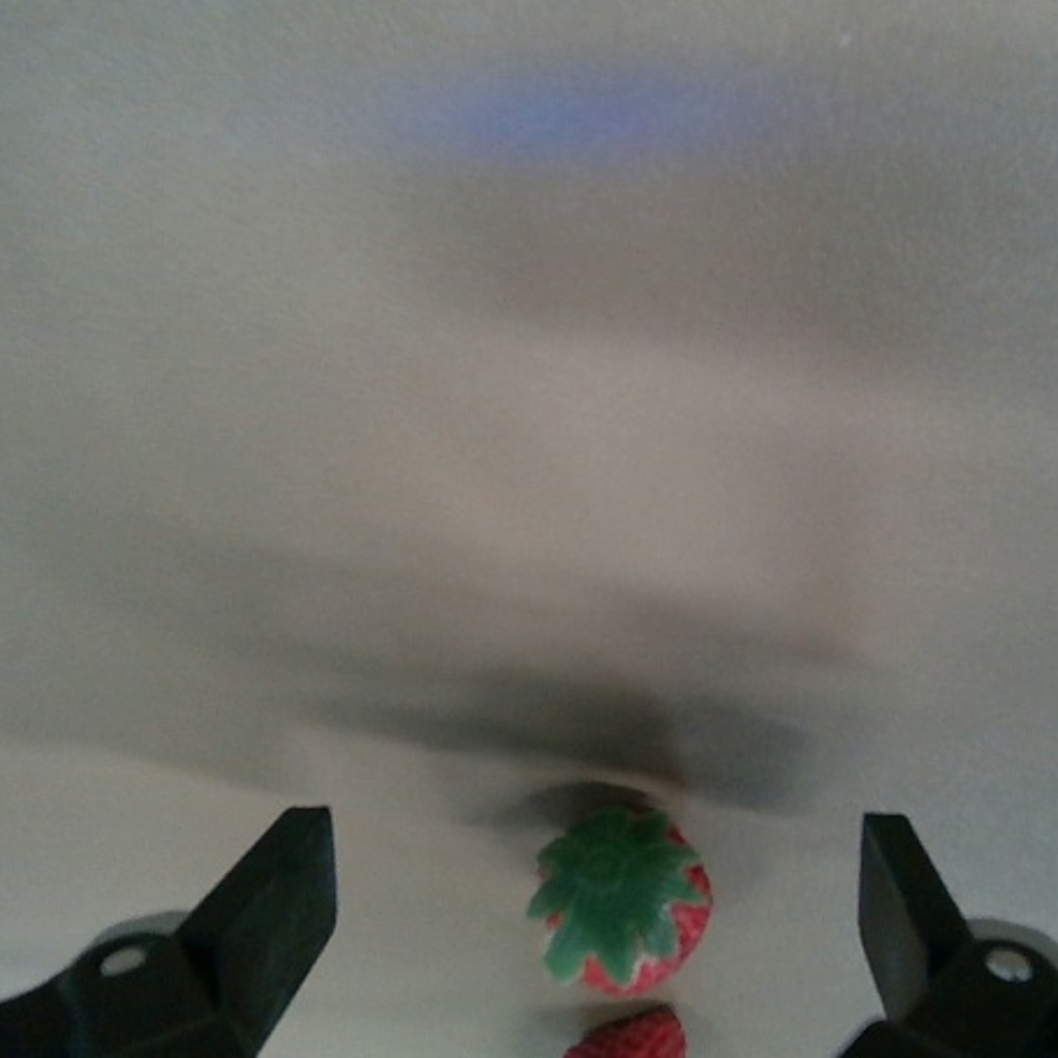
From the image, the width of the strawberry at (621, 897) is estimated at 3.0 centimetres.
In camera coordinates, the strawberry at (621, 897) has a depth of 15.1 centimetres.
